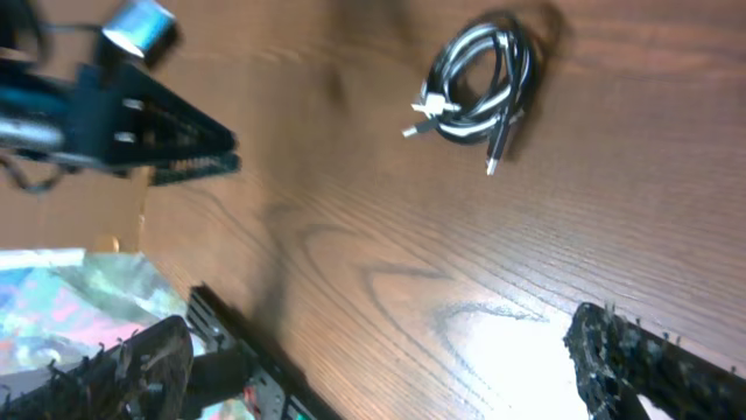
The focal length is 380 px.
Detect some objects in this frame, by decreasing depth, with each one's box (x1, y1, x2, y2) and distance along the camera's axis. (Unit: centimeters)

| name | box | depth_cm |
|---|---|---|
| brown cardboard box | [0, 0, 147, 252] | 80.7 |
| coiled black cable | [403, 12, 540, 175] | 26.9 |

